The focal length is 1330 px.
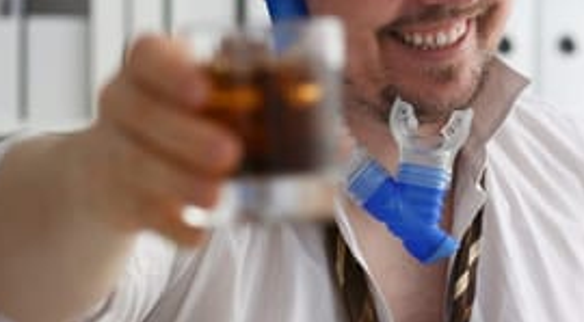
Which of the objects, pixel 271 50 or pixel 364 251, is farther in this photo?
pixel 364 251

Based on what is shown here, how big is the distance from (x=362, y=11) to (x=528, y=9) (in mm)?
1086

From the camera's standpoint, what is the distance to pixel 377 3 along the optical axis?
3.73ft

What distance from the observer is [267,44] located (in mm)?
623

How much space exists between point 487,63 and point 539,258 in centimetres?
19

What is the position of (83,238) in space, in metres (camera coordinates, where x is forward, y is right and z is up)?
(0.84, -0.13, -0.05)

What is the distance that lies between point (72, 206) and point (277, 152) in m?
0.24

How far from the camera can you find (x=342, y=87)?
3.83ft

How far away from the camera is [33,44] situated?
2186 mm

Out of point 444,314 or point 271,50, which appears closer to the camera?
point 271,50

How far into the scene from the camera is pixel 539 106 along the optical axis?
139cm

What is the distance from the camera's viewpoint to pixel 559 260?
126 cm

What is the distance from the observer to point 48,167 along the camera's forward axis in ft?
2.73

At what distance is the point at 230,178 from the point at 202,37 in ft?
0.24

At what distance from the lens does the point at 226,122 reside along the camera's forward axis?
0.63m

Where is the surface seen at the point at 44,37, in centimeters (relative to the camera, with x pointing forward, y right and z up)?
(218, -40, 20)

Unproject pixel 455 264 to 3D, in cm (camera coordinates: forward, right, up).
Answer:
(119, 15, -9)

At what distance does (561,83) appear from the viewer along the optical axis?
2182mm

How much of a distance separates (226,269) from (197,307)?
0.04 m

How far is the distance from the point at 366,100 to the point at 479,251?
18 centimetres
